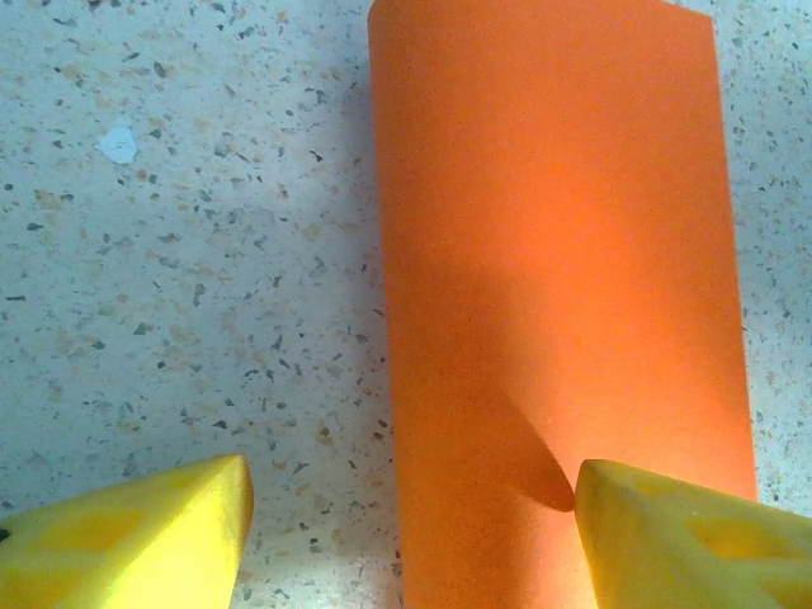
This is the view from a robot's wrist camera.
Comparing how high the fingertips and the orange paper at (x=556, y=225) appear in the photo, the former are lower.
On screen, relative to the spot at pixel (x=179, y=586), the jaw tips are higher.
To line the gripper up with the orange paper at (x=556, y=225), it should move 1.1 inches right and 1.7 inches up.
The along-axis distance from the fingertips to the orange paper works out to 1.1 inches.
